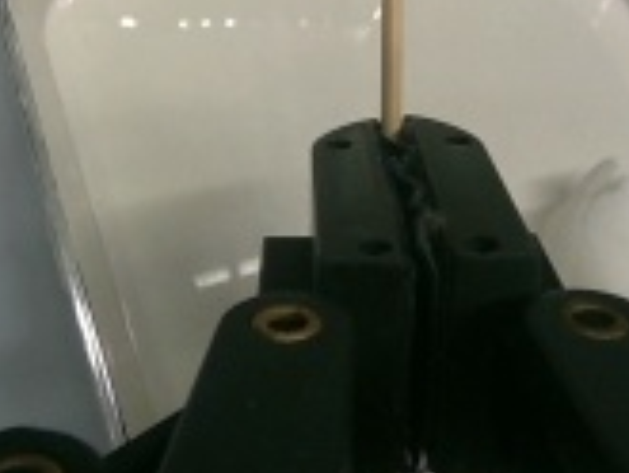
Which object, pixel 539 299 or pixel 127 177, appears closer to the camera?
pixel 539 299

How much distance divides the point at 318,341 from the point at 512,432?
0.82 inches

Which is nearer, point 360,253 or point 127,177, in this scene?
point 360,253

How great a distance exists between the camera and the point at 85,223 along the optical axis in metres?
0.121

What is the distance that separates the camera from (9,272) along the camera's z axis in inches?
4.85

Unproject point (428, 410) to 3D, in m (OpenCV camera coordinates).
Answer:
(0.011, 0.016, 0.080)

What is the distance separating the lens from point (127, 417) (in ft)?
0.341

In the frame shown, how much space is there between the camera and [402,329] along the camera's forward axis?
0.251 ft

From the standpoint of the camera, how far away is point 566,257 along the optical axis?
141mm

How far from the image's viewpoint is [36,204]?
130 mm

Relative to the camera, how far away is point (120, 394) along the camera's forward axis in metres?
0.104

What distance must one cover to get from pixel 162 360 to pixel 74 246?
2.3 centimetres

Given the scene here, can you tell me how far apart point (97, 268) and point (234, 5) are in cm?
6.6

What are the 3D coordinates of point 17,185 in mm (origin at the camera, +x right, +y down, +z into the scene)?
(-47, -8, 130)

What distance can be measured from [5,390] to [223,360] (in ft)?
0.199

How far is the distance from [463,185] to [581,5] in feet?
0.408

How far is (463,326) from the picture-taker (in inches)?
3.01

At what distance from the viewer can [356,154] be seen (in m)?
0.093

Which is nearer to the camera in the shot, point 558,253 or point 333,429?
point 333,429

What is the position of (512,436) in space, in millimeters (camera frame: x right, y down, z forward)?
(18, 18, 76)
